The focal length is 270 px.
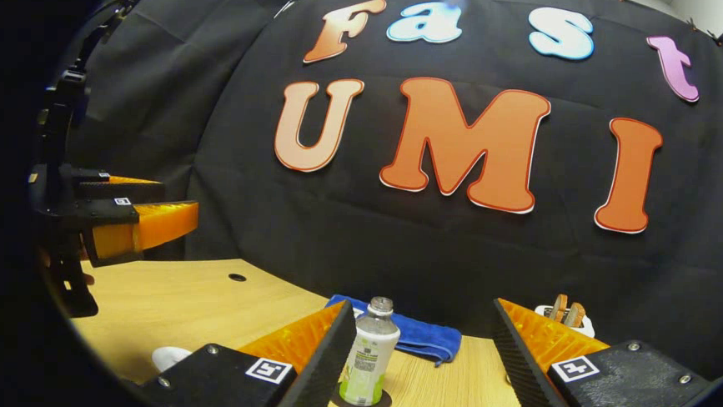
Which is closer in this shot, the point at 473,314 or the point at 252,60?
the point at 473,314

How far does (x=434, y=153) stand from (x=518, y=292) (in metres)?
0.394

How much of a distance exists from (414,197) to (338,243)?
22.9cm

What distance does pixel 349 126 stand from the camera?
644 millimetres

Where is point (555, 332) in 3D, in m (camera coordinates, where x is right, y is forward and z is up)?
(0.082, 0.083, -0.070)

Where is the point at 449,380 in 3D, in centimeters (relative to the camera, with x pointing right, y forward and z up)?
(13.0, 35.5, -36.0)

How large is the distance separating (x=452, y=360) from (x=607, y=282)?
0.385 m

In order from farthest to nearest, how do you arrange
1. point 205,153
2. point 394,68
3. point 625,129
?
point 205,153, point 394,68, point 625,129

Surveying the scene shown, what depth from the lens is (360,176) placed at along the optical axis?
0.624 metres

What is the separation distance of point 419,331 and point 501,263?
240 mm

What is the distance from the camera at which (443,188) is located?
53.3cm

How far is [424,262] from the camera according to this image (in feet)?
1.838

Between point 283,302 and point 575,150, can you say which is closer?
point 575,150

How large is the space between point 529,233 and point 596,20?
0.769 meters

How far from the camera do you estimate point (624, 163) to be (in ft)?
1.150

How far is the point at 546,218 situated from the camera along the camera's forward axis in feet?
1.453

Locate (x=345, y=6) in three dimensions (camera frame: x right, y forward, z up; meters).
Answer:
(-0.114, 0.737, 0.818)

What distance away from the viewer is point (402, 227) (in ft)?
1.901

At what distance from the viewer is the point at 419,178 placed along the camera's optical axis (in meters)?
0.557

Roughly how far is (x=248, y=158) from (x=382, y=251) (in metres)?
0.518

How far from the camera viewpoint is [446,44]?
56.4 cm

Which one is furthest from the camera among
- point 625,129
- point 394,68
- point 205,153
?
point 205,153
